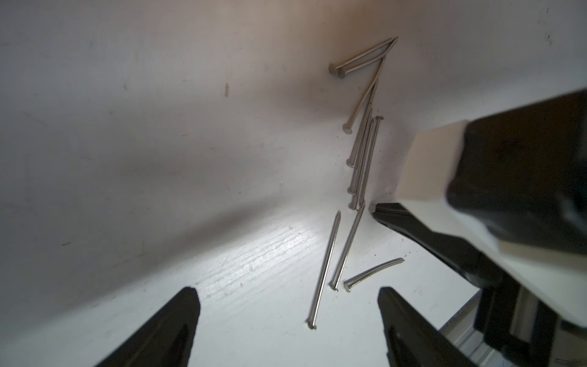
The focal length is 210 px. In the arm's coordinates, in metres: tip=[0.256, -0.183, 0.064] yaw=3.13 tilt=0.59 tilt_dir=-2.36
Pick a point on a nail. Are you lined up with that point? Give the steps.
Nail: pixel (349, 283)
Spot straight below the gripper: (257, 252)
Offset right in the image ≈ 0.080 m
Offset up in the image ≈ -0.038 m
Image right, in the arm's axes = (cos(yaw), sin(yaw)) = (cos(3.13), sin(3.13)) = (-1.000, 0.012)
Image up, in the arm's axes = (-sin(yaw), cos(yaw)) = (-0.012, -1.000)
Move = offset right × image right + offset up × image up = 0.080 × (-1.000, 0.012) + (-0.038) × (-0.012, -1.000) = (-0.080, 0.039) m
Target = tip + move = (0.256, -0.183) + (-0.080, 0.039) = (0.176, -0.144) m
Length of the move = √((-0.080)² + 0.039²) = 0.089 m
Lined up (within 0.02 m)? 0.089 ≥ 0.02, so no
